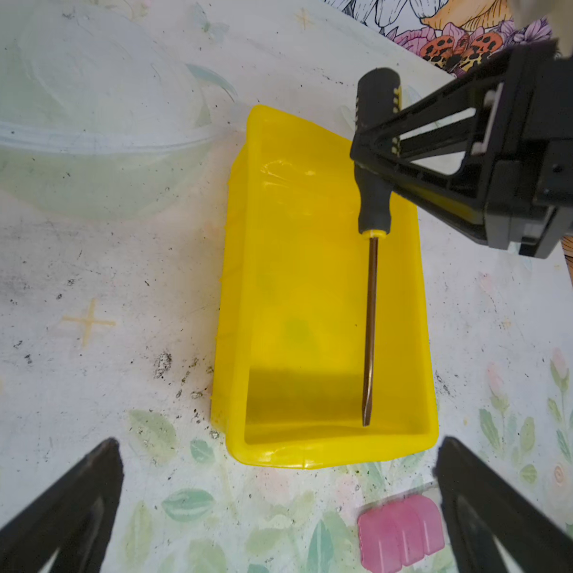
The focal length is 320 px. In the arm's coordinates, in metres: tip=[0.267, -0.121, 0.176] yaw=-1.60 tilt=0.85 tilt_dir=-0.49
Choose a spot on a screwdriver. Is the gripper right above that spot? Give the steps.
Screwdriver: pixel (380, 84)
Going straight down, the gripper lands at: (183, 408)
Gap right in the image ≈ 0.073 m
Gap up in the image ≈ 0.178 m
Image right, in the arm's axes = (cos(yaw), sin(yaw)) = (cos(-1.60), sin(-1.60)) = (-0.029, -1.000)
Image up, in the arm's axes = (-sin(yaw), cos(yaw)) = (1.000, -0.029)
Move = gap right × image right + gap up × image up = 0.073 × (-0.029, -1.000) + 0.178 × (1.000, -0.029) = (0.176, -0.078) m
Target = tip + move = (0.267, -0.121) + (0.176, -0.078) = (0.443, -0.199) m
Length of the move = √(0.176² + (-0.078)²) = 0.193 m
Lined up (within 0.02 m)? 0.193 ≥ 0.02, so no
